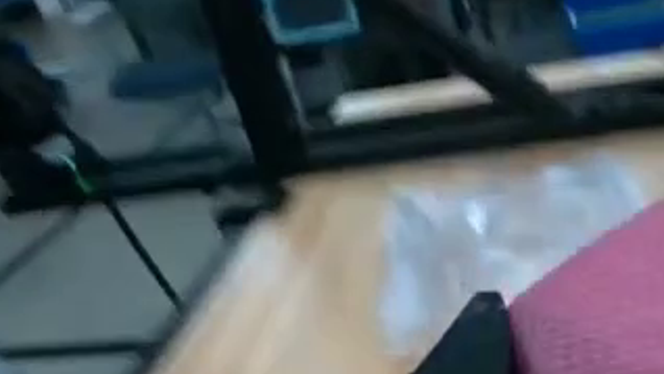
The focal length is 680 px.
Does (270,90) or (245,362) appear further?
(270,90)

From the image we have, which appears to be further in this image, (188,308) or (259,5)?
(259,5)

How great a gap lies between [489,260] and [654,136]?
0.185 meters

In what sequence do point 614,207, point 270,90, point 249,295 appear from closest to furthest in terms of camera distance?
point 614,207, point 249,295, point 270,90

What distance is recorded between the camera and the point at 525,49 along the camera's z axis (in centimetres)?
228.0

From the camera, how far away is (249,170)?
1.893 feet

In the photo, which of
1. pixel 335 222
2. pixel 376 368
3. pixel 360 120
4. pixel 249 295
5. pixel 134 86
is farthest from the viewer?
pixel 134 86

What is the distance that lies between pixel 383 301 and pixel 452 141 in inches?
7.27

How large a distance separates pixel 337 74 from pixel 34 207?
1.870 metres

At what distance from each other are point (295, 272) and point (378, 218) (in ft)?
0.240

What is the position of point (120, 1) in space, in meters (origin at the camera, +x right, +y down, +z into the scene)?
(-0.884, -0.792, 3.107)

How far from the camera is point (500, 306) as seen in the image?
0.321 ft

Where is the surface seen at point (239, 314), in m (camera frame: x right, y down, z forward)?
(-0.053, 0.076, 0.417)

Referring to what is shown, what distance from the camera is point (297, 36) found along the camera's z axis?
2.350 metres

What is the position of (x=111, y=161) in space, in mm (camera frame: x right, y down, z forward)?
(-204, -23, 687)

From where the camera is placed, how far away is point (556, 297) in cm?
9.1

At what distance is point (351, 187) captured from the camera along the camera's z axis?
0.533 m

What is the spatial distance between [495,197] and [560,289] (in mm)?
356

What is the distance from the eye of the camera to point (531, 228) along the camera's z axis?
39.1 cm

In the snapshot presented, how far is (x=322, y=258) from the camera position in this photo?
17.62 inches

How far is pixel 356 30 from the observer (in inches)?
87.44

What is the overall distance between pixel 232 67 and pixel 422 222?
198 millimetres

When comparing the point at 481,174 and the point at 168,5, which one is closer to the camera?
the point at 481,174
